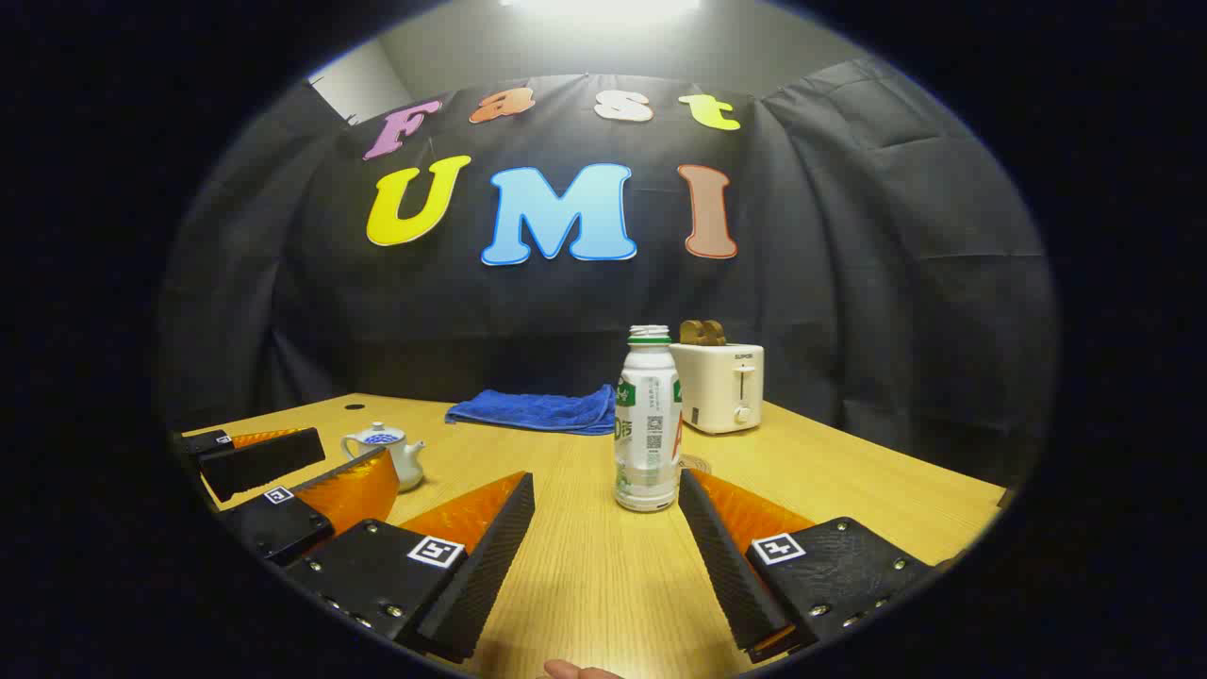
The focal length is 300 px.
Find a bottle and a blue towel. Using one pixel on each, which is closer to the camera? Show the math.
Bottle: at (647, 388), depth ≈ 24.2 cm
Blue towel: at (547, 413), depth ≈ 52.9 cm
Compare the depths: 24.2 < 52.9
Answer: bottle
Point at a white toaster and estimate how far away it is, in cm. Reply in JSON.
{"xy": [719, 369], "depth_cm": 44.5}
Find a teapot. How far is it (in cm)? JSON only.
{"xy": [379, 437], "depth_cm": 23.6}
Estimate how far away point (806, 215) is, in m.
0.618
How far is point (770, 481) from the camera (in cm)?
28.1
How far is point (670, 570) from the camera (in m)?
0.160
